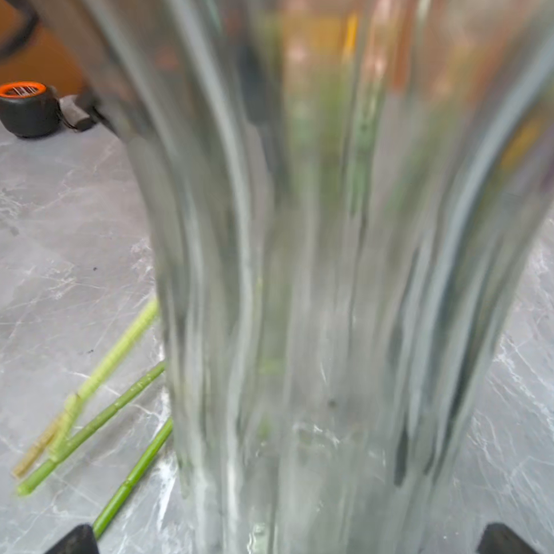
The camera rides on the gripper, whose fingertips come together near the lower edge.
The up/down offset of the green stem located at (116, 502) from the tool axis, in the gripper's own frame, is 69 millimetres down.
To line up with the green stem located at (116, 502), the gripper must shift left.
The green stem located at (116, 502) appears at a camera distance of 186 millimetres.
